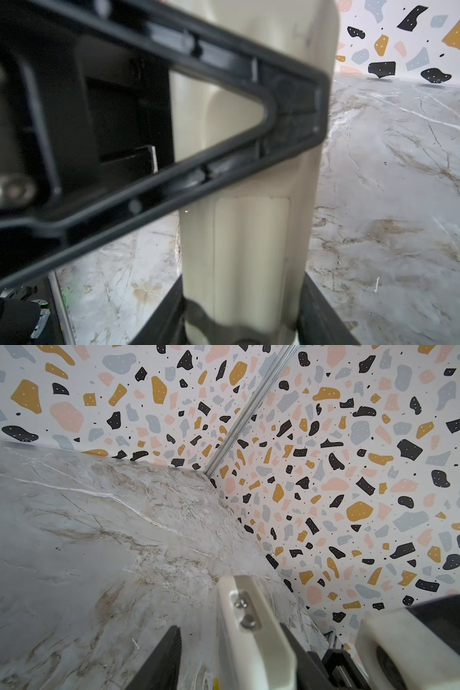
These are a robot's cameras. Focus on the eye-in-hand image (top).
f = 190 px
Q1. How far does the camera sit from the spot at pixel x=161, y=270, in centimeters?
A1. 32.2 cm

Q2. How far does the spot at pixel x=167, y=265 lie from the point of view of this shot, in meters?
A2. 0.325 m

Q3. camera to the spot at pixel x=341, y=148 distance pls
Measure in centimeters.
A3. 34.7 cm

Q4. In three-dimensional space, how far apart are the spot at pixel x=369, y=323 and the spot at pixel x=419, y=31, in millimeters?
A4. 498 mm

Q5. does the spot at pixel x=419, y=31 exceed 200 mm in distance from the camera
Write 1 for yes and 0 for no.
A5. 1

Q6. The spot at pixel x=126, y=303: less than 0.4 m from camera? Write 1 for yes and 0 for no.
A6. 1

